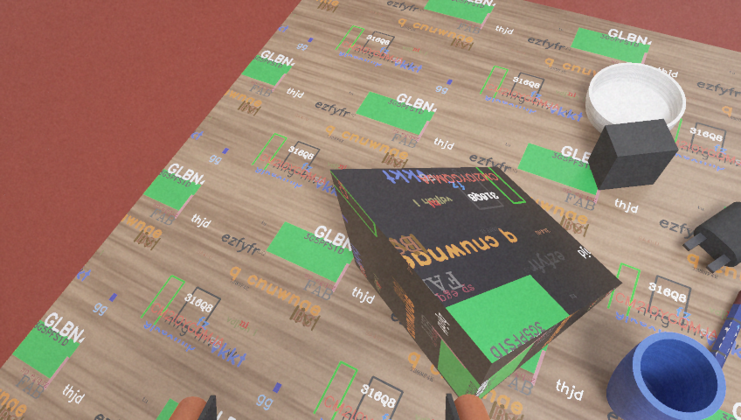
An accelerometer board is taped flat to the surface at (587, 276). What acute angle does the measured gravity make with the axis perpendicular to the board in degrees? 42 degrees
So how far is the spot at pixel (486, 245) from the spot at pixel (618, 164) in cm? 15.6 cm
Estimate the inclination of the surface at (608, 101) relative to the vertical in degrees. 90 degrees
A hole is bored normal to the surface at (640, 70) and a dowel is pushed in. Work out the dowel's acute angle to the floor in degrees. 4 degrees
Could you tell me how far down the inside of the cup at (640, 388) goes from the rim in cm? 6.7 cm
